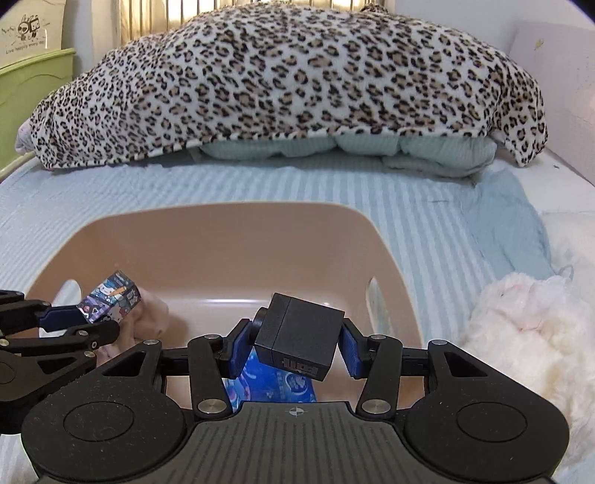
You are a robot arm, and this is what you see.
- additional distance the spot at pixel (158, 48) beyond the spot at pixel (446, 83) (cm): 6.0
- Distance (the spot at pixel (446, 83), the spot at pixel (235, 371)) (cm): 56.5
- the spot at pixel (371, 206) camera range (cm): 43.9
